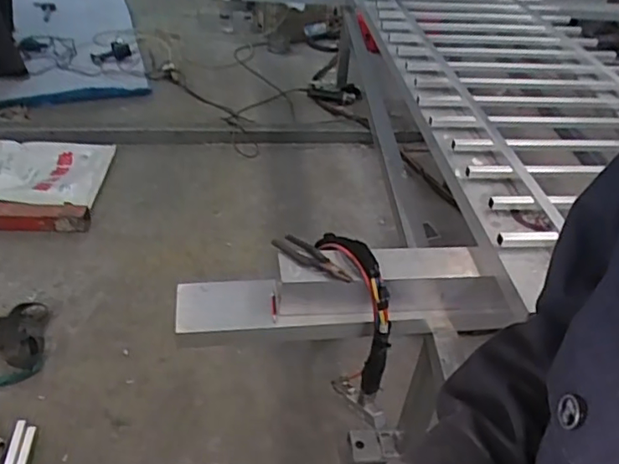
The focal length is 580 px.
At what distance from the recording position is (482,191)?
1335 millimetres

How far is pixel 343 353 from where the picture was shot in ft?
5.454

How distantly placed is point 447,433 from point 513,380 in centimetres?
6.2

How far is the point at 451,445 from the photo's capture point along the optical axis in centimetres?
38.2

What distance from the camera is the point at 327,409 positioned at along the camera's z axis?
1586mm

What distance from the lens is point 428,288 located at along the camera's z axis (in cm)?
120.3

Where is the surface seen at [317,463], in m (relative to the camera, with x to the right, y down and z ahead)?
(0.021, 0.591, 1.475)

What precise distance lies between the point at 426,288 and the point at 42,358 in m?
1.199

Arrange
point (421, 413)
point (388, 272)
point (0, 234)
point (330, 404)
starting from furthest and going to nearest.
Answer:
1. point (0, 234)
2. point (330, 404)
3. point (421, 413)
4. point (388, 272)

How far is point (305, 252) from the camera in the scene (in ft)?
4.028

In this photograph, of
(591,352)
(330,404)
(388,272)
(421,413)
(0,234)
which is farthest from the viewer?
(0,234)

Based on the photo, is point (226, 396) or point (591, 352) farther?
point (226, 396)

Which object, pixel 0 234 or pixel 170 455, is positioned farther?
pixel 0 234

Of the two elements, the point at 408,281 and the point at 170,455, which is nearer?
the point at 408,281

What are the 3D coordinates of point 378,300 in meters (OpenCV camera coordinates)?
(0.137, 0.137, 1.164)

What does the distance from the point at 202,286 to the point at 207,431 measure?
1.658ft

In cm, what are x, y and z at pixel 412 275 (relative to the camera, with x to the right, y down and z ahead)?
(21.0, 8.8, 118.7)

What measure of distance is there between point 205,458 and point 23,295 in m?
0.958

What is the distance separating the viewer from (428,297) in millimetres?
1214

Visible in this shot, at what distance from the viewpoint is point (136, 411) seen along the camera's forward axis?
5.236 feet

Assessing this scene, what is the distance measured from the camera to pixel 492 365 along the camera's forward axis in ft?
1.419

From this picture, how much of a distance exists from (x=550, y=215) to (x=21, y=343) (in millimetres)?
1528

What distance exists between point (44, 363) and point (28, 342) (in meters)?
0.093
